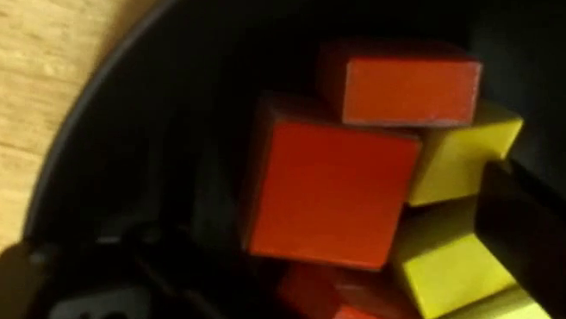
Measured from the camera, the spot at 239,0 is 5.5 inches away.
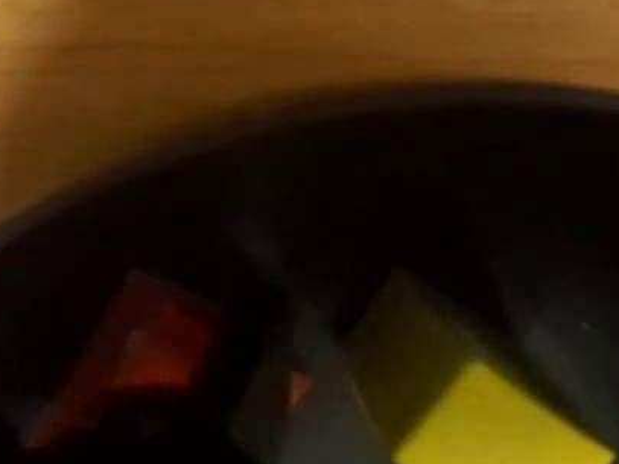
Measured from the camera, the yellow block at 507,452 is 5.7 inches away.
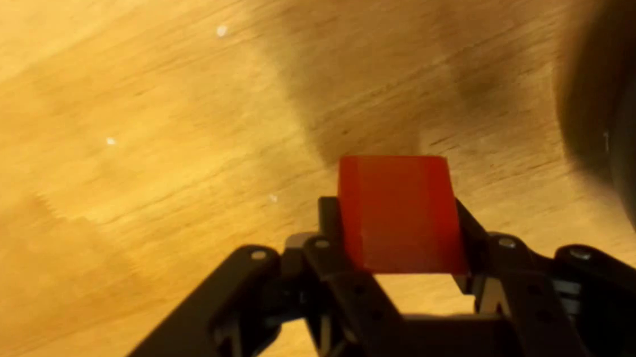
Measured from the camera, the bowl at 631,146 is 5.8 inches away.
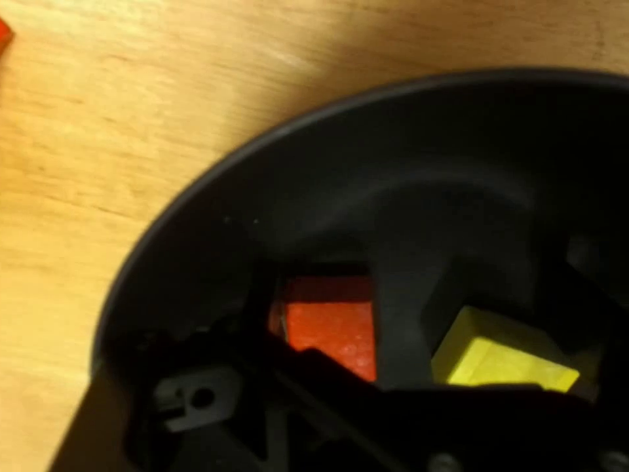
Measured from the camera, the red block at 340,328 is 5.9 inches away.
